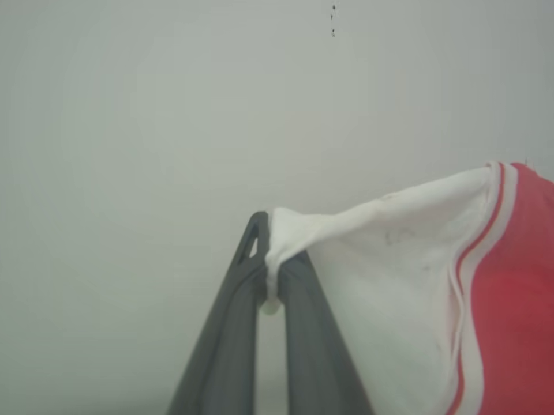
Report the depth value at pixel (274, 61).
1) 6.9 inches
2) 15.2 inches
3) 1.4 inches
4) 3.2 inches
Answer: 2)
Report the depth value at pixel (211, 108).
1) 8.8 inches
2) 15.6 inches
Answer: 2)
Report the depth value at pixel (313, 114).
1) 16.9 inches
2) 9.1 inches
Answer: 1)
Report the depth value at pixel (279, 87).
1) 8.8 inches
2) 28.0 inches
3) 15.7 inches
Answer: 3)
